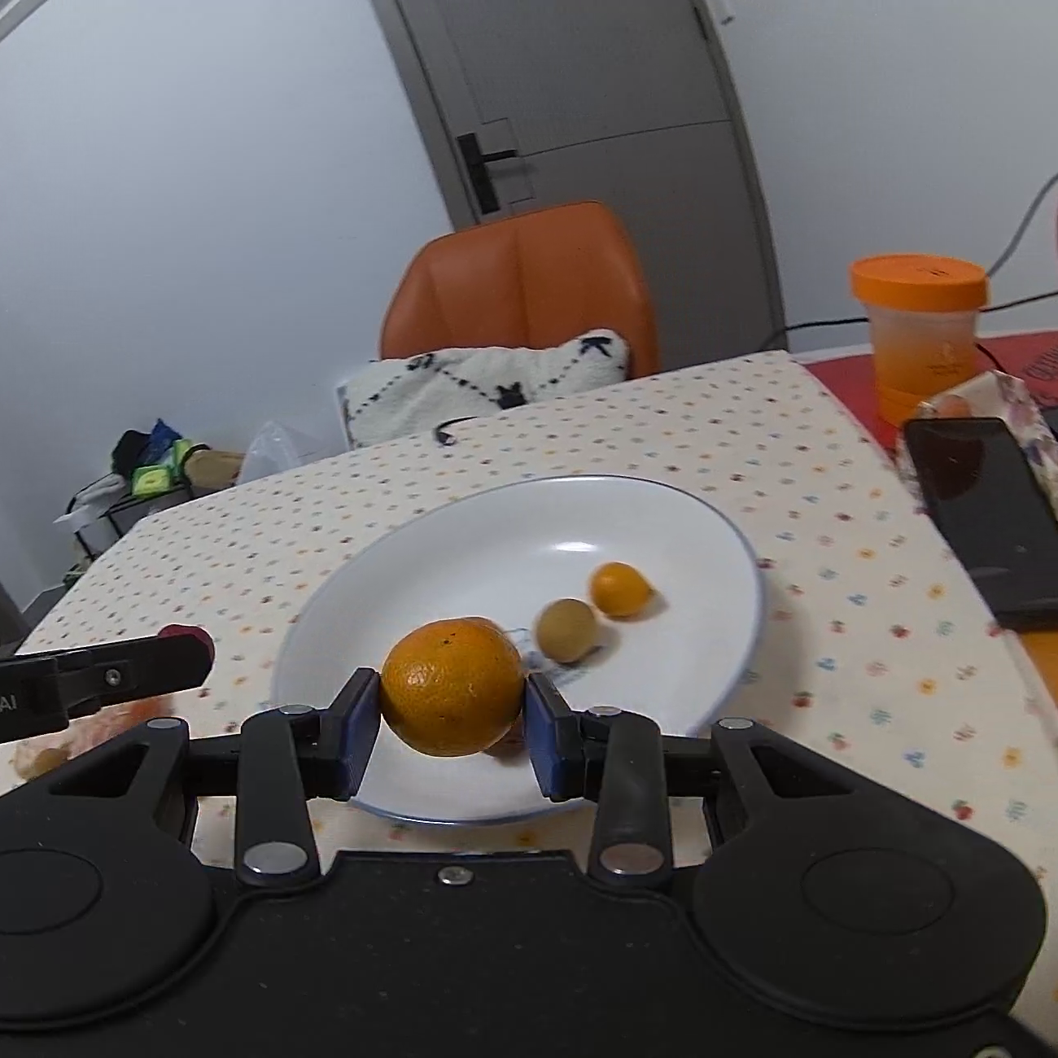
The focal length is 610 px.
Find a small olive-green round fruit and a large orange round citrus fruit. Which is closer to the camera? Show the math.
Small olive-green round fruit: at (566, 626), depth ≈ 24.2 cm
Large orange round citrus fruit: at (453, 681), depth ≈ 13.0 cm
Comparison: 13.0 < 24.2
Closer to the camera: large orange round citrus fruit
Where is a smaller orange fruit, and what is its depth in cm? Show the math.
Pixel: (621, 592)
Endpoints: (596, 568), (639, 611)
Span in pixels = sqrt((639 - 596)^2 + (611 - 568)^2) = 61 px
Physical span ≈ 2.7 cm
Distance = focal length * physical span / span in pixels = 610 * 2.7 / 61 = 27.0 cm
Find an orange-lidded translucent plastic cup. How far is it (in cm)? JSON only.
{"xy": [924, 303], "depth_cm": 26.1}
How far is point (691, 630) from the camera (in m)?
0.231
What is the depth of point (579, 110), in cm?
131.5
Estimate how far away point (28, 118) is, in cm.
132.9
